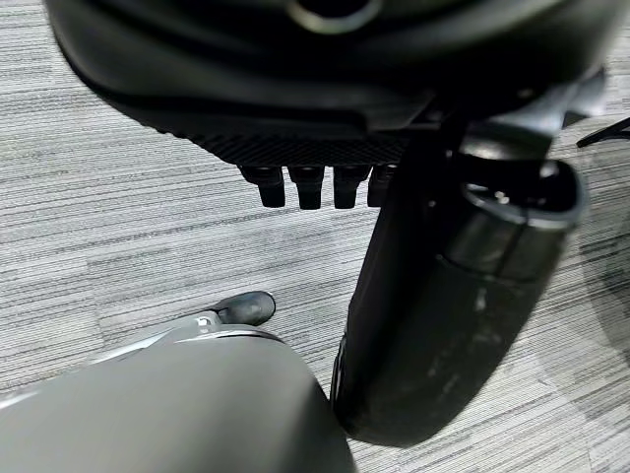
The point at (502, 128) is at a depth of 2 in.
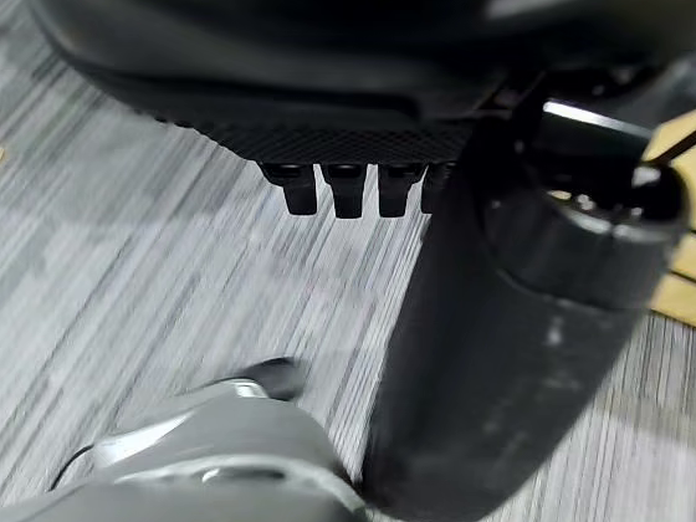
The point at (409, 362) is at a depth of 3 in.
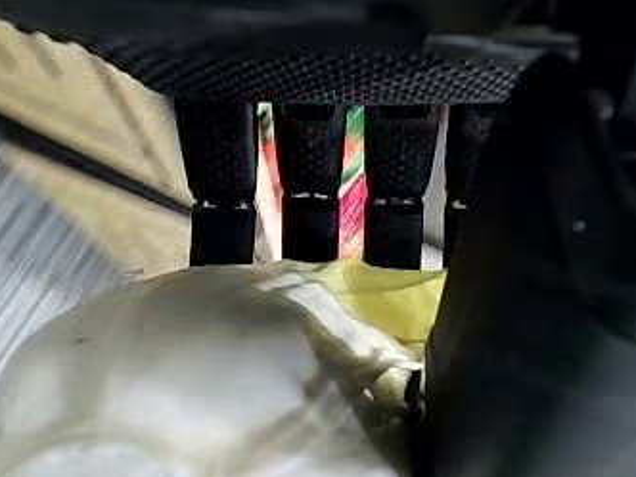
The point at (386, 464) is at a depth of 3 in.
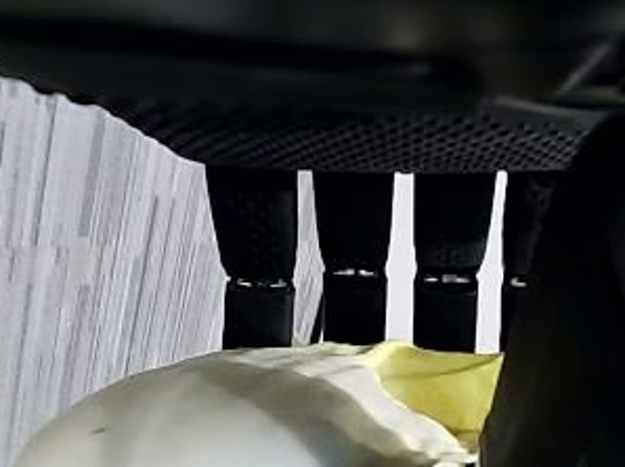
The point at (275, 149) is at a depth of 4 in.
